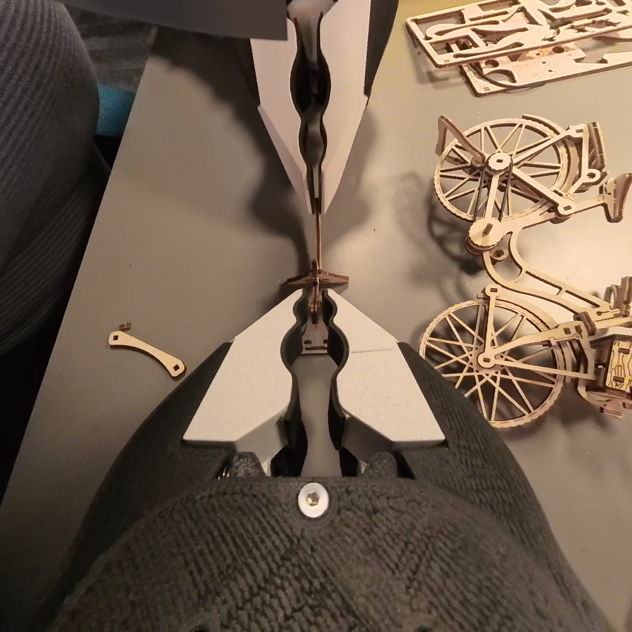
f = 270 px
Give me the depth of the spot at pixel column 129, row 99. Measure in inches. About 14.4 in from the camera.
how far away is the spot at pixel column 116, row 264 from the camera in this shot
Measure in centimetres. About 19.0 cm.
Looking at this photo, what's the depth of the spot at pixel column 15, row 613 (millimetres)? 129 mm or so.
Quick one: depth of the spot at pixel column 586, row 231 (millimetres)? I'd say 172 mm.
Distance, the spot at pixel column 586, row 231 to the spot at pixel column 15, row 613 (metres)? It comes to 0.381 m.
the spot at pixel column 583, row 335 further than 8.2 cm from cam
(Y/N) Y
